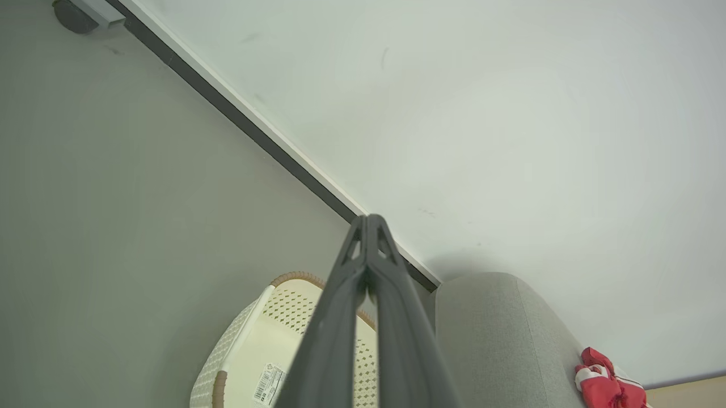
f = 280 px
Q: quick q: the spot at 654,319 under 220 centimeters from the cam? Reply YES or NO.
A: YES
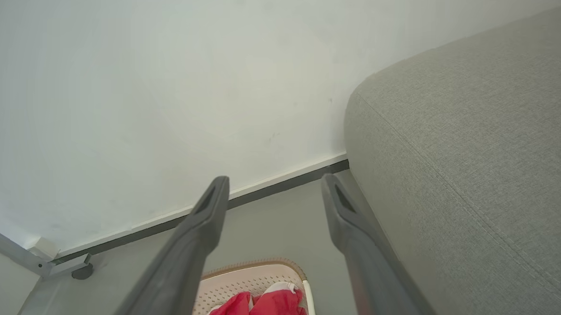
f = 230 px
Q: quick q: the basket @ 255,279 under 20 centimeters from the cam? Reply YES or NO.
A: NO
